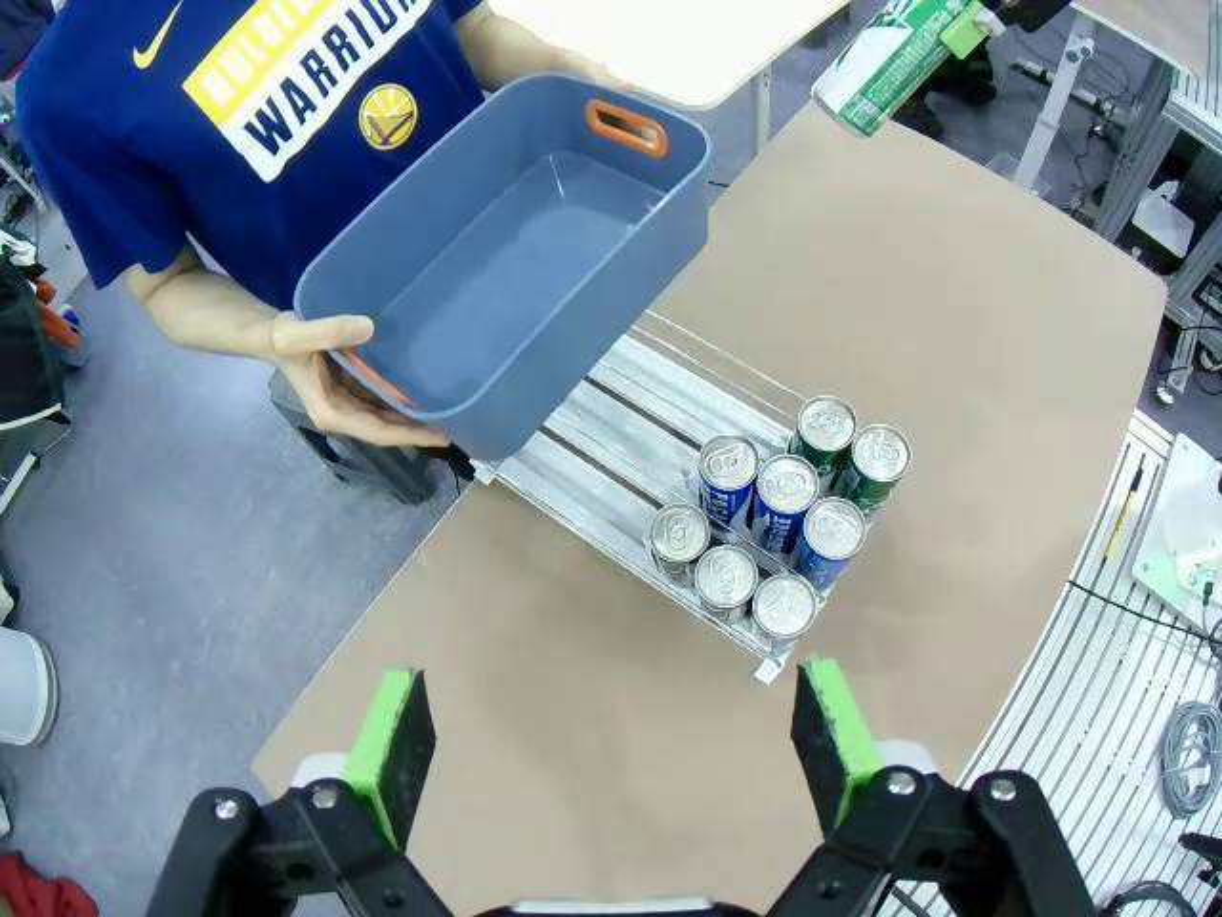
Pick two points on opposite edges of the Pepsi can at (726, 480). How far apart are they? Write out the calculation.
True size ≈ 4.4 cm
Edges: (701, 480), (755, 480)
Size in pixels = 755 − 701 = 54 px
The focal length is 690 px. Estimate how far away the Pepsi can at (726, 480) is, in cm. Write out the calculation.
Distance from the camera = focal length × true size ÷ size in pixels = 690 × 4.4 ÷ 54 = 56.2 cm
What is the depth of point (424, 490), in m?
1.71
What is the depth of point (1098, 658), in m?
0.69
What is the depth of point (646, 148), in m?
0.50
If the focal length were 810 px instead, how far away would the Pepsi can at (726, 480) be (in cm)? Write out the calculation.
Distance from the camera = focal length × true size ÷ size in pixels = 810 × 4.4 ÷ 54 = 66.0 cm
